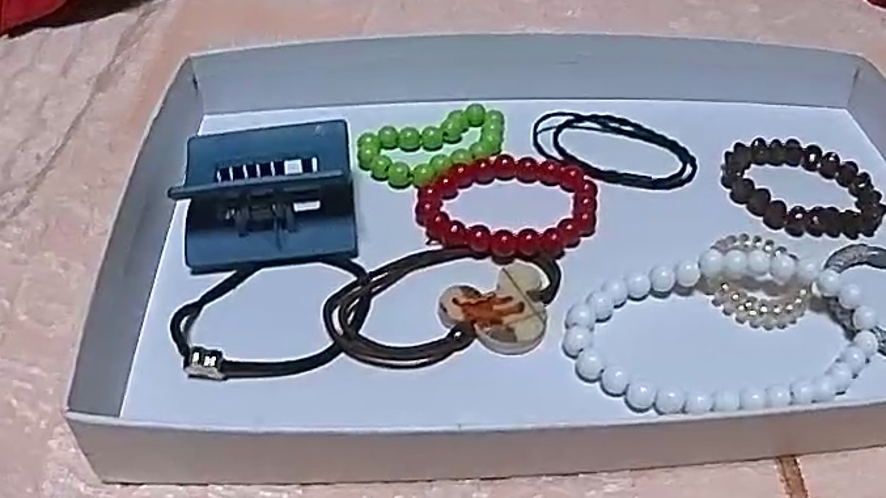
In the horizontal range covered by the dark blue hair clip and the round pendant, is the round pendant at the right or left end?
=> Right
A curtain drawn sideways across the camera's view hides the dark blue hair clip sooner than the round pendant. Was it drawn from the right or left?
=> Left
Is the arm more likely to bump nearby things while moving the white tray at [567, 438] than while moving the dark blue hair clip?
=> Yes
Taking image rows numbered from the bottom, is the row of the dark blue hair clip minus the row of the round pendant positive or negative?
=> Positive
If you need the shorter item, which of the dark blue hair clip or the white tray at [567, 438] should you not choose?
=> The white tray
